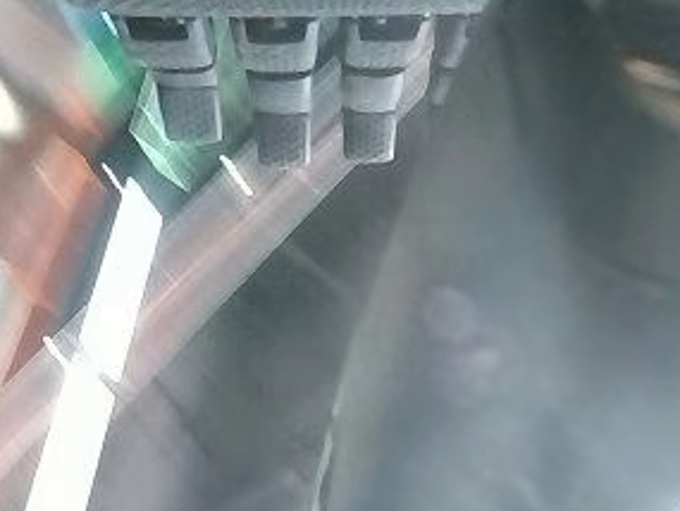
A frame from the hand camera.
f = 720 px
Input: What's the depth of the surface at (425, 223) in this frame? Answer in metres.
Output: Maybe 0.073 metres.
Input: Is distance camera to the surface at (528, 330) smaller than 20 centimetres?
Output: Yes
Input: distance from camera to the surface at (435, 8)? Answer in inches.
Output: Its depth is about 3.3 inches.
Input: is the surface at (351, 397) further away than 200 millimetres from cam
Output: No
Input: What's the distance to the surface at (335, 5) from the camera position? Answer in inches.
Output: It's 3.3 inches away.
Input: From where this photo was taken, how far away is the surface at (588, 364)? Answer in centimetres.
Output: Approximately 6.6 centimetres.
